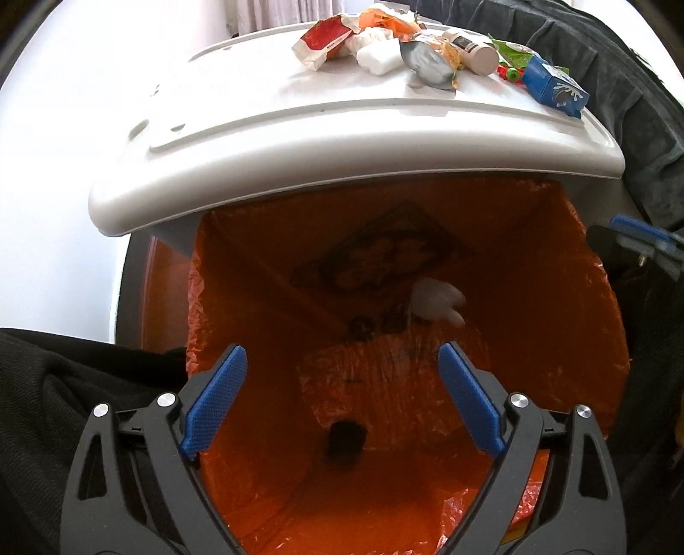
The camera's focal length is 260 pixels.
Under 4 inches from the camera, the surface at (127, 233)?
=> no
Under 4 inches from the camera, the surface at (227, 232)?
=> no
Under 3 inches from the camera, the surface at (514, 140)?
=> no
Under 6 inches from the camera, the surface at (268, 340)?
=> no
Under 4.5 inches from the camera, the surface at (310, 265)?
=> no
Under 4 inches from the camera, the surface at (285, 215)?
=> no
